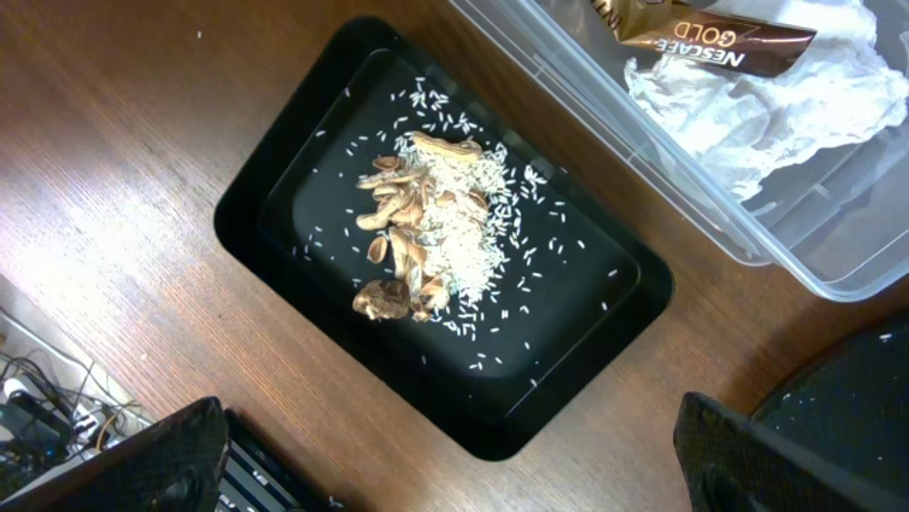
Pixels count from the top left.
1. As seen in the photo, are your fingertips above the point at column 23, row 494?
Yes.
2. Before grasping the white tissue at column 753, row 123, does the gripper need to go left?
No.
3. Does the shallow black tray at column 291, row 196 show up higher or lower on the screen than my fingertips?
Higher.
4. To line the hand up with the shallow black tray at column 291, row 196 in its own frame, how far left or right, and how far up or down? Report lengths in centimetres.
Left 12.3 centimetres; down 4.0 centimetres.
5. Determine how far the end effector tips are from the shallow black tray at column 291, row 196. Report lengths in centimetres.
~29.1 centimetres.
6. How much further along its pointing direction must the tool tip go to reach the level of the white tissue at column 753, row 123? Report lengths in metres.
~0.223 metres.
